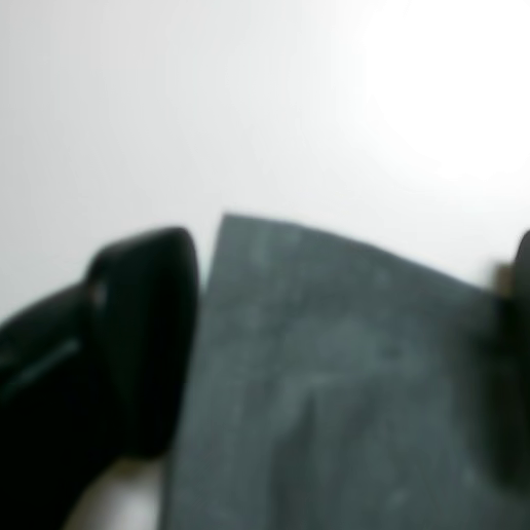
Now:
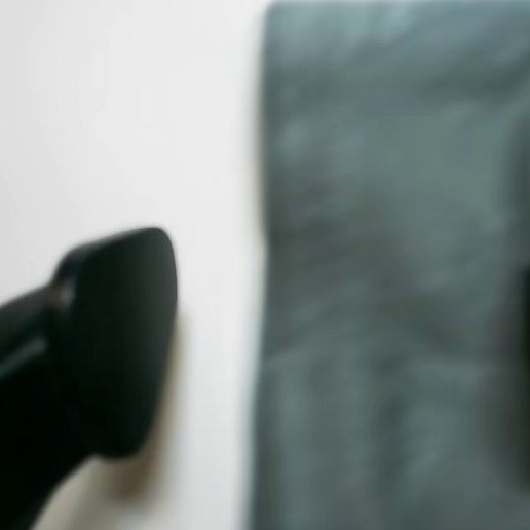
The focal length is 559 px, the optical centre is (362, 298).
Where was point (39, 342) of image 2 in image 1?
on the gripper
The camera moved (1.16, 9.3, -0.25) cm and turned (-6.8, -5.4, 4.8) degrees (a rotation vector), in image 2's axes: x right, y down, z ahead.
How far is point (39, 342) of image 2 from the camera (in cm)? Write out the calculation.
Match in image 1: it moves with the camera, so can't triangulate
Depth ≈ 6.9 cm
